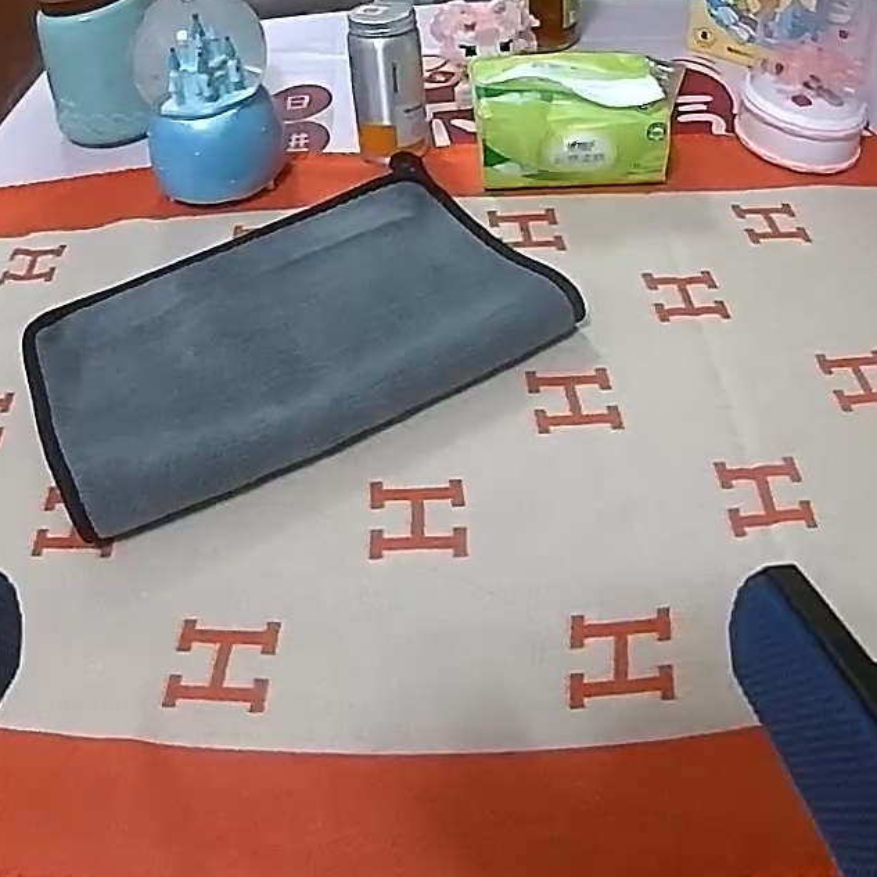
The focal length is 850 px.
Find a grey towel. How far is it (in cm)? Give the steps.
Location: (295, 347)
Endpoints: (41, 448), (504, 243)
Apparent size = √((504 − 41)² + (448 − 243)²) = 506 px
Actual size ≈ 29.7 cm
Depth = focal length × actual size ÷ apparent size = 850 × 29.7 ÷ 506 = 49.9 cm
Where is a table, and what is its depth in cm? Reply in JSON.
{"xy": [649, 793], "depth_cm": 29.2}
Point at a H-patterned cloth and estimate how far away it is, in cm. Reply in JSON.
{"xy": [855, 362], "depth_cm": 44.2}
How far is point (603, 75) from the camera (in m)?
0.567
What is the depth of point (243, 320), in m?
0.502
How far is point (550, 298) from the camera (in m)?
0.467
